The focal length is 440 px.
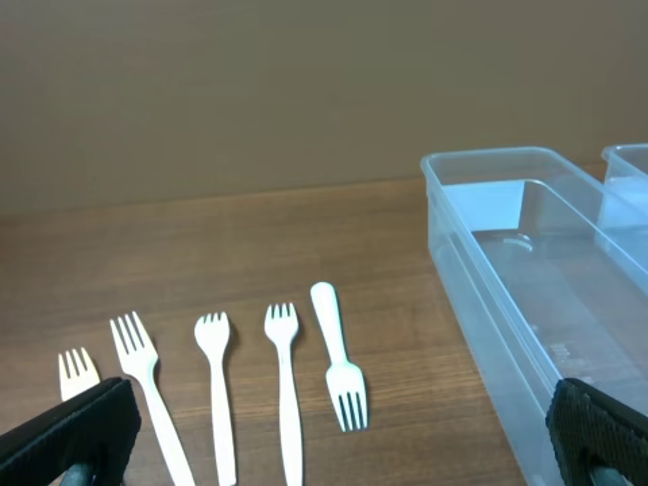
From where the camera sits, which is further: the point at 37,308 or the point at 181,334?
the point at 37,308

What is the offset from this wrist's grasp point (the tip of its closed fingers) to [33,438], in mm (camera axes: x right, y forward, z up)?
(-48, -27, 4)

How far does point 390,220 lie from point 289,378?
259 millimetres

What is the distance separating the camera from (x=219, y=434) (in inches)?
11.50

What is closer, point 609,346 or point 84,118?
point 609,346

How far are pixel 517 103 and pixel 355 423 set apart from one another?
19.40 inches

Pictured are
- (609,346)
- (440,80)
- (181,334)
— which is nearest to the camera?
(609,346)

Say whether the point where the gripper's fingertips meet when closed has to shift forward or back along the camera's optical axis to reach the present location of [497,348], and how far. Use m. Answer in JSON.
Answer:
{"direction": "forward", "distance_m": 0.175}

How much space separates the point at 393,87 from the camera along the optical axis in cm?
56.6

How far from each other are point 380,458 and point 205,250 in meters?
0.32

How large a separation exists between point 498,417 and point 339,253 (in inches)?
9.42

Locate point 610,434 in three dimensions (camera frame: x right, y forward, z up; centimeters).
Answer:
(4.9, 7.1, -3.2)

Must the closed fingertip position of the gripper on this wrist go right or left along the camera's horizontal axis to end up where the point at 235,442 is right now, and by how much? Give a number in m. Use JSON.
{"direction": "left", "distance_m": 0.061}

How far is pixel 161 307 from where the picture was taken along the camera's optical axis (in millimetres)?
420

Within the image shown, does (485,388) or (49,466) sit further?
(485,388)

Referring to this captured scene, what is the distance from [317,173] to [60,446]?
0.57 m

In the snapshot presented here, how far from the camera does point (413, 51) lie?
0.54 metres

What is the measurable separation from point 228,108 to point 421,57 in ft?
0.83

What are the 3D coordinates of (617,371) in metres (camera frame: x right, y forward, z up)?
(0.212, 0.303, -0.093)

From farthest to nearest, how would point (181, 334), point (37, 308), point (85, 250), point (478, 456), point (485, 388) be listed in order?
1. point (85, 250)
2. point (37, 308)
3. point (181, 334)
4. point (485, 388)
5. point (478, 456)

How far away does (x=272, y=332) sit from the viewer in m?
0.37

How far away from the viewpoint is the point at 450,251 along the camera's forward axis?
0.36 m

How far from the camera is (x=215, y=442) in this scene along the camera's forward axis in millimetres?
288

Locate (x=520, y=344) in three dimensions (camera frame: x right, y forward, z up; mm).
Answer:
(100, 217, -52)

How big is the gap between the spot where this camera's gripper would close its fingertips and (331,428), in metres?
0.21

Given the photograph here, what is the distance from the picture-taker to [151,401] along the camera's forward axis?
32.1cm

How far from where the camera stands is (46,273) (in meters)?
0.49
